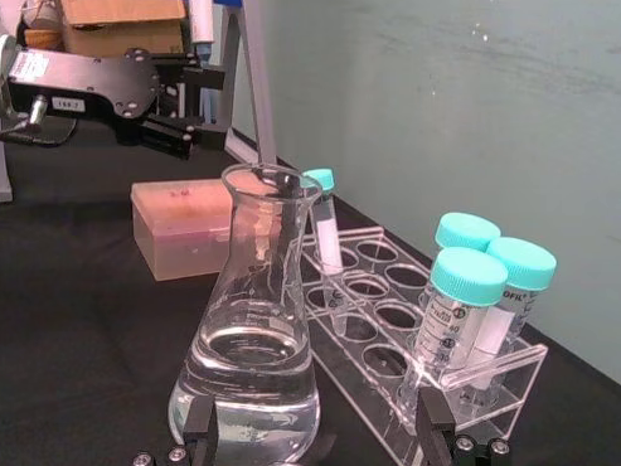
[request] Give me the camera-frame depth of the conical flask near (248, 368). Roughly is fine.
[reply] 24 centimeters.
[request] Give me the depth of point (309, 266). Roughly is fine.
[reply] 43 centimeters.
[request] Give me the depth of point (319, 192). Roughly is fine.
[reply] 22 centimeters.
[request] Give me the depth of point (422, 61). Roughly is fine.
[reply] 95 centimeters.
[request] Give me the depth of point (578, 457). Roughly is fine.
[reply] 30 centimeters.
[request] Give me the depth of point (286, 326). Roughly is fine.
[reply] 24 centimeters.
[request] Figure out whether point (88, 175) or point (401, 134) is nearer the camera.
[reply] Point (88, 175).
